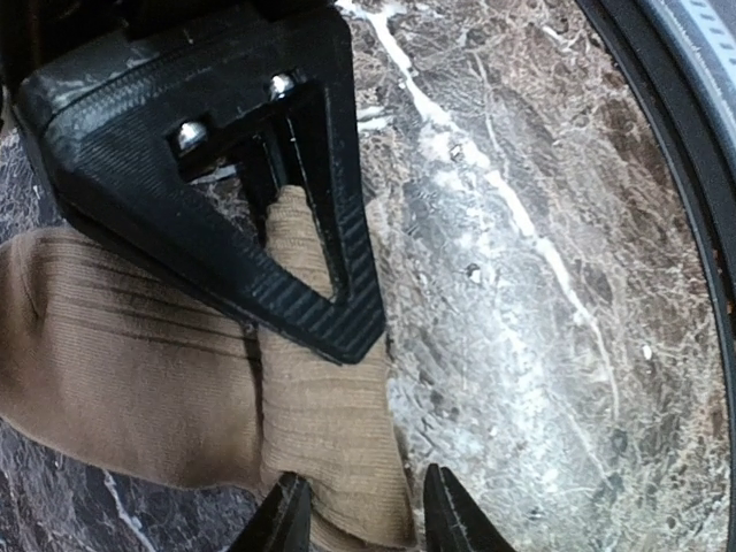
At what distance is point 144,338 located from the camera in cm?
10.8

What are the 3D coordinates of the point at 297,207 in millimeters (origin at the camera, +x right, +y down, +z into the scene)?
(-15, -17, 93)

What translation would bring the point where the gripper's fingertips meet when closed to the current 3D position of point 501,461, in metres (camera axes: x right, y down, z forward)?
(0.042, 0.003, 0.015)

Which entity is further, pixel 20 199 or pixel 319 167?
pixel 20 199

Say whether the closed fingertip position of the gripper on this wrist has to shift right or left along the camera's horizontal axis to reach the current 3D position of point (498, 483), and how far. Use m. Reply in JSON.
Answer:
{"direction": "right", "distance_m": 0.041}

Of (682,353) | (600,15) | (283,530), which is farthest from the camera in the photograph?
(600,15)

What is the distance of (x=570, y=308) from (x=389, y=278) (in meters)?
0.060

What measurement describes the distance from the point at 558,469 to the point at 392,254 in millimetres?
89

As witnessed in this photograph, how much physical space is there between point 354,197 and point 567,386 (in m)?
0.088

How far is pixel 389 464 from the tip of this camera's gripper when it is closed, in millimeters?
9

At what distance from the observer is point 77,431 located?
0.102 m

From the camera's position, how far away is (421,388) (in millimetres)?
111

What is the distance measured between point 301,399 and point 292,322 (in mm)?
22

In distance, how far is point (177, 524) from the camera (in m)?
0.105

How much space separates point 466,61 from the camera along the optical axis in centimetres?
12.8

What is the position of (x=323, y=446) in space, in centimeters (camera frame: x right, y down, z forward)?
(-0.8, 4.2, 9.1)

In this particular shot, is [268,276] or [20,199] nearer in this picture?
[268,276]

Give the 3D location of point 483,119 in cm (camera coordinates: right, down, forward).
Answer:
(4.3, -5.5, 12.4)

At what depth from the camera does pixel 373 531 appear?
86 millimetres

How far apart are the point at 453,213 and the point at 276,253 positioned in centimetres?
5.8

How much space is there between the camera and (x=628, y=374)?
110 mm

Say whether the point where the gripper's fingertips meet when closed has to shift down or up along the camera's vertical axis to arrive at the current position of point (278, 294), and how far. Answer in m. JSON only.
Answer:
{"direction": "up", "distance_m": 0.050}

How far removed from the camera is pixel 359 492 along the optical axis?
0.289 ft

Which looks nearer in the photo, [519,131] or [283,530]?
[283,530]

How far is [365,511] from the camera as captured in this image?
0.285 feet

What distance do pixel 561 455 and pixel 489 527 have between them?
0.059 metres

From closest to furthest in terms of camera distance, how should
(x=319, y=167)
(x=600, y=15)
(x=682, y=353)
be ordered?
(x=319, y=167), (x=682, y=353), (x=600, y=15)
